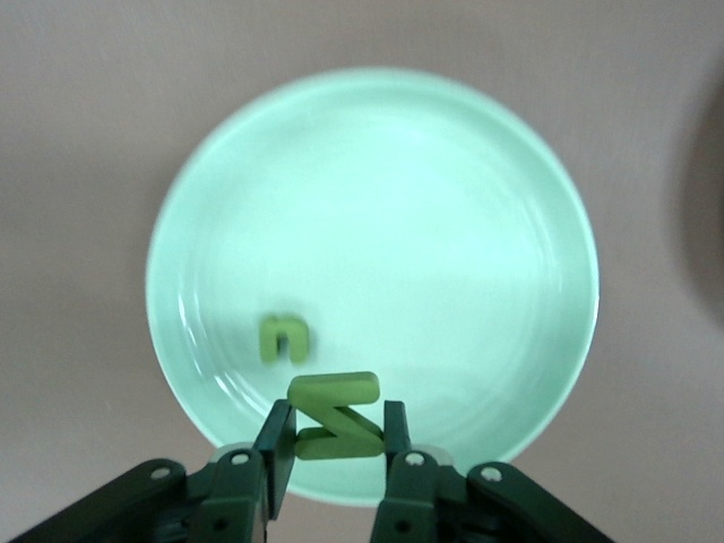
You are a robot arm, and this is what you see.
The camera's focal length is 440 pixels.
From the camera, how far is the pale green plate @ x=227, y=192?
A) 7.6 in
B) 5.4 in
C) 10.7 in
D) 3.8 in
A
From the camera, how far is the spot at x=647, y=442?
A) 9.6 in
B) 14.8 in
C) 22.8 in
A
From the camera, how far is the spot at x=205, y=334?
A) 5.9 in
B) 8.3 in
B
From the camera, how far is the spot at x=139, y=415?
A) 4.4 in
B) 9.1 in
B
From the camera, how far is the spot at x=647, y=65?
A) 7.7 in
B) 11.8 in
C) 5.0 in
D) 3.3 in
A
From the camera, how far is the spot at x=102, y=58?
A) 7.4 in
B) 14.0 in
A
